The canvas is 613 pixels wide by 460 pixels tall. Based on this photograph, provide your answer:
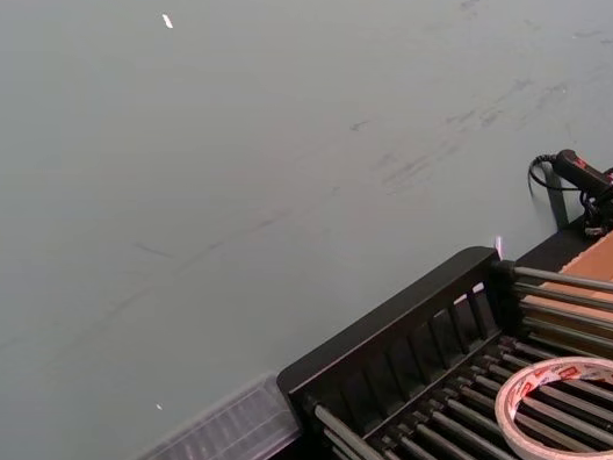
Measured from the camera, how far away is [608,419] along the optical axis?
320 mm

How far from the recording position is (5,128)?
32.4 centimetres

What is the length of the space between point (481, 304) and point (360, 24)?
28.1 centimetres

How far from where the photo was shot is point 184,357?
0.415 m

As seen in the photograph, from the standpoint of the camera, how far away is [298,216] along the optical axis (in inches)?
17.00

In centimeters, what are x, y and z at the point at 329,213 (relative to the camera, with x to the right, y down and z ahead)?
(2.1, -1.6, 44.6)

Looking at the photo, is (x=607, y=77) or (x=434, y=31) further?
(x=607, y=77)

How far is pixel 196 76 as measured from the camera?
36.4cm

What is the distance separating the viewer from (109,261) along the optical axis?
0.372 metres

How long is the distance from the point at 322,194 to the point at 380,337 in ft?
0.462

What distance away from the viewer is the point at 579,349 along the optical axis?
38.2 cm

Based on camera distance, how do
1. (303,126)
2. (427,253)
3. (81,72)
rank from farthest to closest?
(427,253) > (303,126) > (81,72)

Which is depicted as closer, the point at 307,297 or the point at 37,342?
the point at 37,342

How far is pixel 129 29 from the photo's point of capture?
33.6 cm

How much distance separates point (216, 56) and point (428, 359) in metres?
0.321

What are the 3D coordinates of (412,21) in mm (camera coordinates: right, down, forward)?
(103, -202, 446)

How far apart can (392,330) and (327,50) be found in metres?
0.251

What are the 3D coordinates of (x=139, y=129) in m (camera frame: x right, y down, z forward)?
(-0.132, -0.080, 0.358)

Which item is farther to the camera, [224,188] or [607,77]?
[607,77]

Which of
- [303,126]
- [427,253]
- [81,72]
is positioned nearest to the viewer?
[81,72]

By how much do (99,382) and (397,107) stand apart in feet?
1.233

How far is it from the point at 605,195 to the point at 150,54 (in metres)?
0.503

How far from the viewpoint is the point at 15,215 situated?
1.114ft
